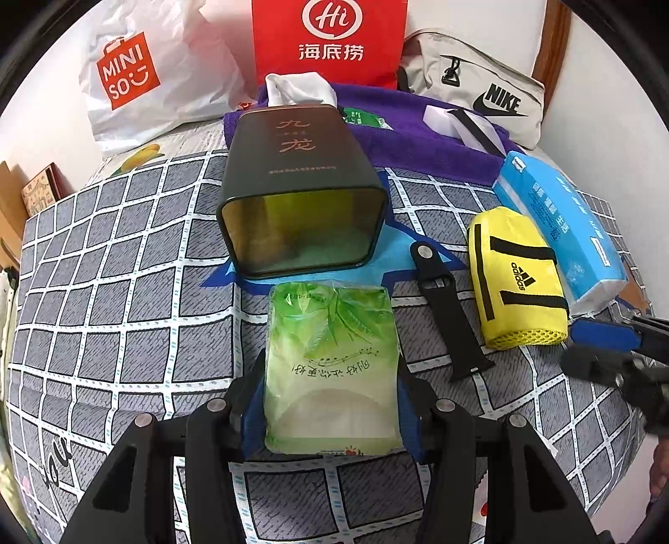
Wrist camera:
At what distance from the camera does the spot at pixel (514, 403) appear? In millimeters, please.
110mm
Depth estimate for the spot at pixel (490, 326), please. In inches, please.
4.9in
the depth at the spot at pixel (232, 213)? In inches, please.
4.1in
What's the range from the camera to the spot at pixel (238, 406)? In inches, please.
3.0in
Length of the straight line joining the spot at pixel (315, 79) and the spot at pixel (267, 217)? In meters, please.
0.244m
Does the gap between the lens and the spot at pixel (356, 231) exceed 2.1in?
yes
